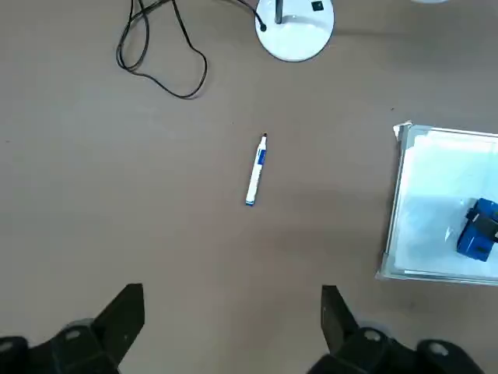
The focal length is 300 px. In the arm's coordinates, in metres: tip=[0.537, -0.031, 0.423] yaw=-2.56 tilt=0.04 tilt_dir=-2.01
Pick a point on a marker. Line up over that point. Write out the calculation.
Marker: pixel (261, 148)
Where the gripper would land: (242, 194)
Gap right in the picture: about 0.036 m
Gap up in the picture: about 0.085 m
Picture right, in the arm's axes = (cos(yaw), sin(yaw)) = (cos(-2.56), sin(-2.56)) = (-0.836, -0.549)
Picture up, in the arm's axes = (-sin(yaw), cos(yaw)) = (0.549, -0.836)
Move = gap right * picture right + gap up * picture up = 0.036 * (-0.836, -0.549) + 0.085 * (0.549, -0.836) = (0.017, -0.091) m
Goal = tip + move = (0.537, -0.031) + (0.017, -0.091) = (0.554, -0.122) m
Distance to move = sqrt(0.017^2 + (-0.091)^2) = 0.093 m
Lined up to begin with (within 0.02 m)? 0.093 >= 0.02, so no
